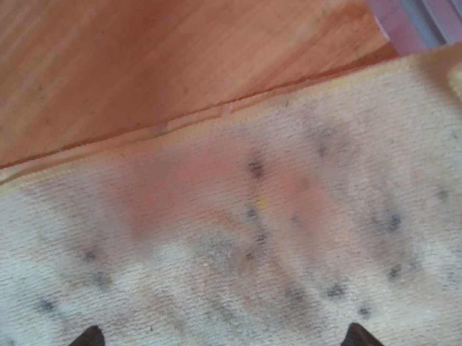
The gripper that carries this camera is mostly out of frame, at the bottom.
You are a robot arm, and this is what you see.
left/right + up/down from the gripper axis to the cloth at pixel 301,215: Right 0.034 m; up 0.029 m
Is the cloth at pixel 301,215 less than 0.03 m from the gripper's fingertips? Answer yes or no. No
